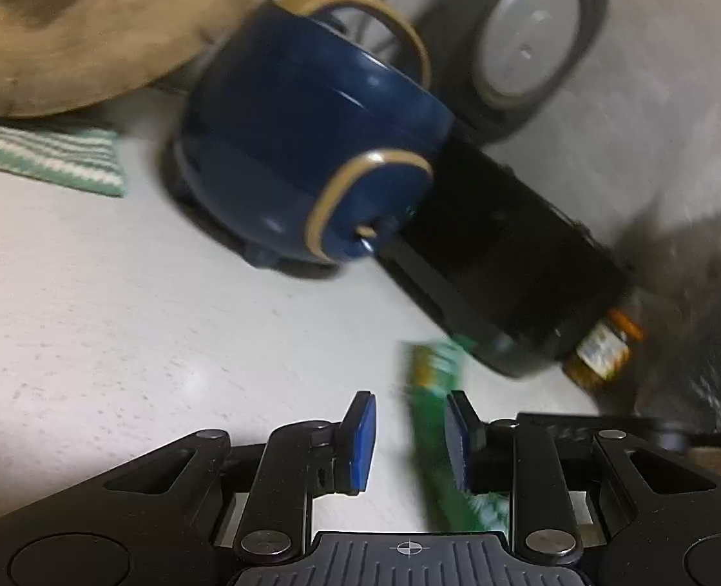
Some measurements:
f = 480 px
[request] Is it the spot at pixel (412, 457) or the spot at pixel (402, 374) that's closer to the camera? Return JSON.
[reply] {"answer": "spot at pixel (412, 457)"}
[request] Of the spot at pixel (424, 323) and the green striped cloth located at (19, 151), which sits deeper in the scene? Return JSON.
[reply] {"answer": "spot at pixel (424, 323)"}
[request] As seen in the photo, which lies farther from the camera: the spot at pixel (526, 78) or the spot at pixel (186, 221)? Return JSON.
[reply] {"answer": "spot at pixel (526, 78)"}
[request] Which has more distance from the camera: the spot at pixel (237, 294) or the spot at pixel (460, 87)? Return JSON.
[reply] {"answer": "spot at pixel (460, 87)"}
